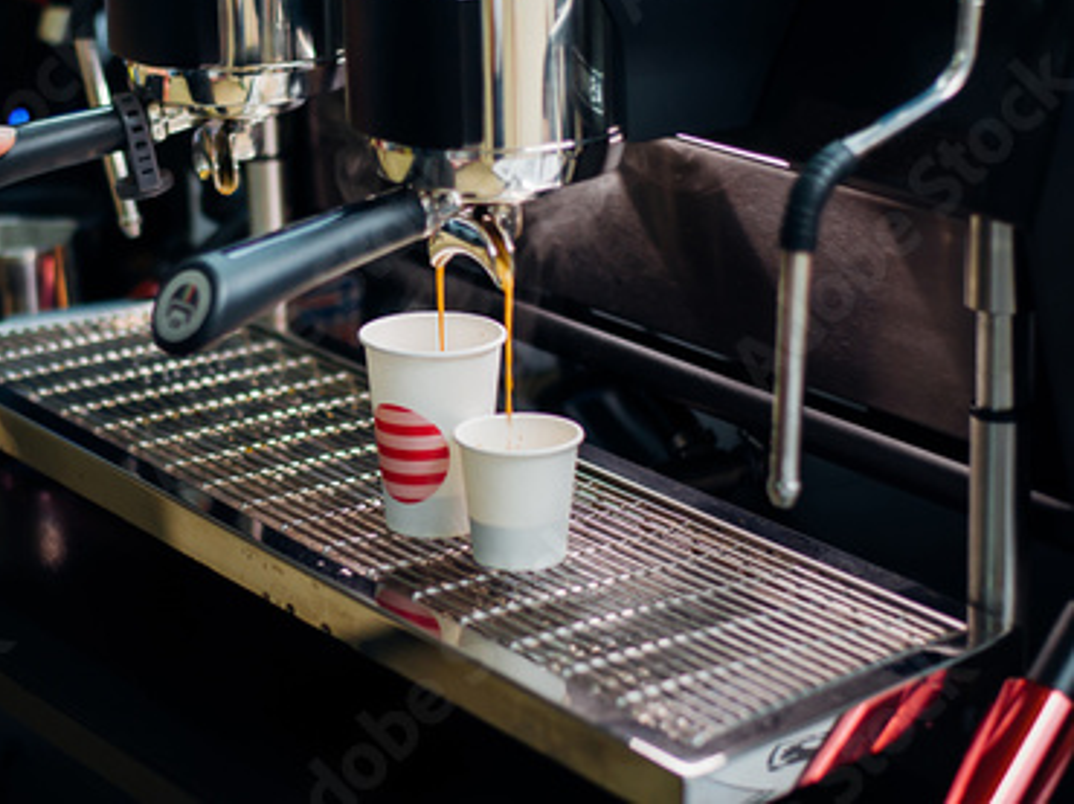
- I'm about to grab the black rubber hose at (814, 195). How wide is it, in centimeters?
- It measures about 1.3 centimeters.
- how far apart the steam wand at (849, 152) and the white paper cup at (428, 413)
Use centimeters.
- About 23.8 centimeters, straight-line.
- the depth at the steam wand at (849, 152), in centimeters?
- The depth is 104.6 centimeters.
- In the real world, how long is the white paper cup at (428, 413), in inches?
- 3.6 inches.
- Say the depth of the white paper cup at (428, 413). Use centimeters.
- 120.9 centimeters from the camera.
